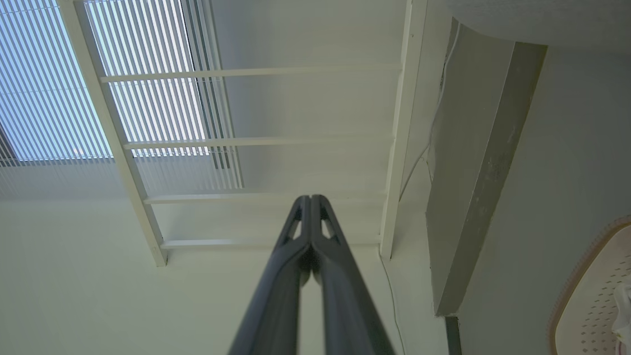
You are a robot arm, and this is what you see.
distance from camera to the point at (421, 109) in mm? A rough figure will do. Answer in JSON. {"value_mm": 947}
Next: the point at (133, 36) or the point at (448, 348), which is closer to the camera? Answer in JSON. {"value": "point at (133, 36)"}
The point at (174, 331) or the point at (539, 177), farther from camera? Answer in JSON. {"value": "point at (174, 331)"}
